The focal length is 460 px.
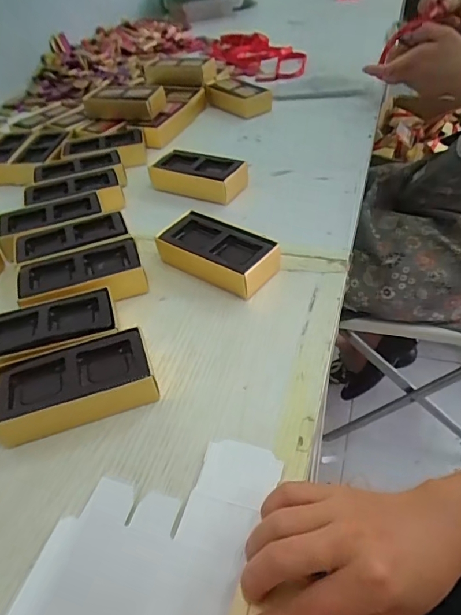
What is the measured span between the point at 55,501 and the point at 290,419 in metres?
0.17

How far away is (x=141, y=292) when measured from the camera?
17.37 inches

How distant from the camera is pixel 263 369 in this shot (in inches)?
14.43

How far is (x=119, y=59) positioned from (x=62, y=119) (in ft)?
1.29

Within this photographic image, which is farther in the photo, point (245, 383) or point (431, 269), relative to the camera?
point (431, 269)

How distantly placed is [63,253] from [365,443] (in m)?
0.86

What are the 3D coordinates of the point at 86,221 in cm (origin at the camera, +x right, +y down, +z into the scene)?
(-15.3, -9.2, 49.1)

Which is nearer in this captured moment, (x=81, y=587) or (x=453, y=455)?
(x=81, y=587)

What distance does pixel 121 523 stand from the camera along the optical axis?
28.3 cm

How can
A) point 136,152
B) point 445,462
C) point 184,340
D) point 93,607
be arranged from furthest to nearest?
point 445,462 → point 136,152 → point 184,340 → point 93,607

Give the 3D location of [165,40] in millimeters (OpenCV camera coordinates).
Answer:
(-157, -647, 1115)

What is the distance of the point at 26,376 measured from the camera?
0.35 meters

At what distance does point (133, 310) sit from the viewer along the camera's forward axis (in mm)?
427

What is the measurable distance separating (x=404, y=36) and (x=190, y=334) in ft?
1.83

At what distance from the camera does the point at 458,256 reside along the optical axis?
718 millimetres

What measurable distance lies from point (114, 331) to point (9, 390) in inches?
3.38

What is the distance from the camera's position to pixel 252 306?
1.371 ft

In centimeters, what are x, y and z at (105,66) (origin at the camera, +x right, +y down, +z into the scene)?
(-26.6, -51.2, 97.8)

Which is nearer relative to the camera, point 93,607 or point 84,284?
point 93,607

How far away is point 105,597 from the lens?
0.26 m

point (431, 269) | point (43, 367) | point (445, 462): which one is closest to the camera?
point (43, 367)

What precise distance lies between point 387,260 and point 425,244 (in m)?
0.06

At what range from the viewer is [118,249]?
450 millimetres
